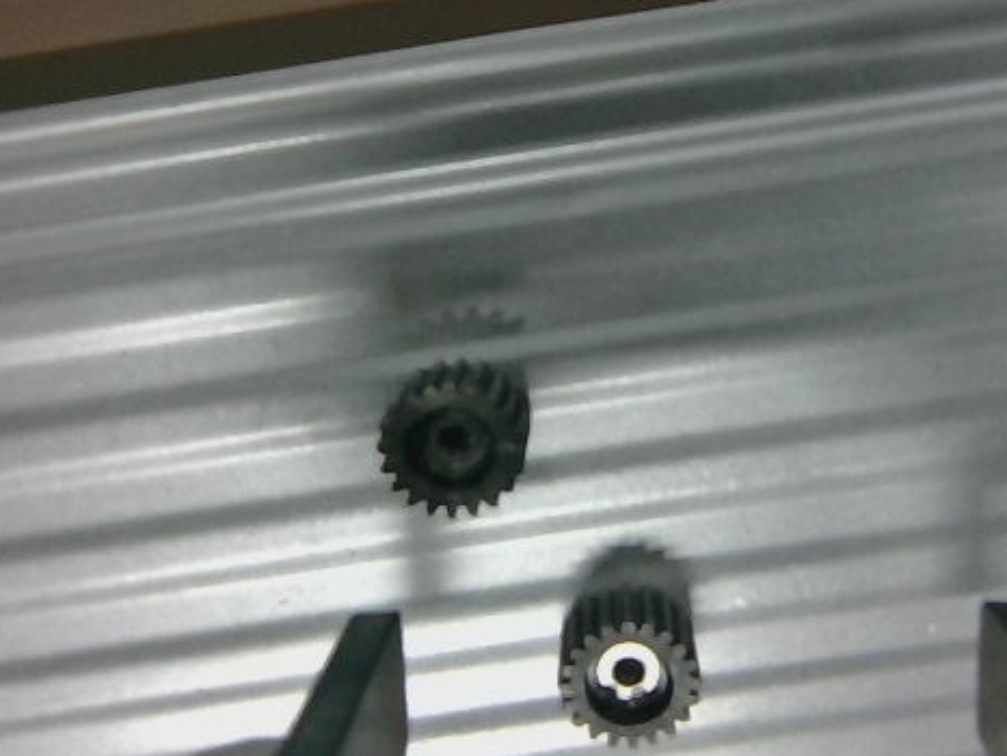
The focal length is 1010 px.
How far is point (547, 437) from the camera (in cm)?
15.4
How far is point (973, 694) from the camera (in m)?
0.161
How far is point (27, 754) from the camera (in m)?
0.161
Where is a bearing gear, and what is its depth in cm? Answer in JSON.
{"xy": [629, 675], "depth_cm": 15.1}
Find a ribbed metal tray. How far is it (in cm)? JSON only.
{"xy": [889, 189], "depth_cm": 14.9}
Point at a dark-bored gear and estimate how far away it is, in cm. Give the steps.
Position in the image: (452, 437)
Edges: (445, 512), (462, 361)
Size in the image = √((462 - 445)² + (512 - 361)²) = 152 px
True size ≈ 2.1 cm
Distance from the camera = focal length × true size / size in the image = 1010 × 2.1 / 152 = 14.0 cm
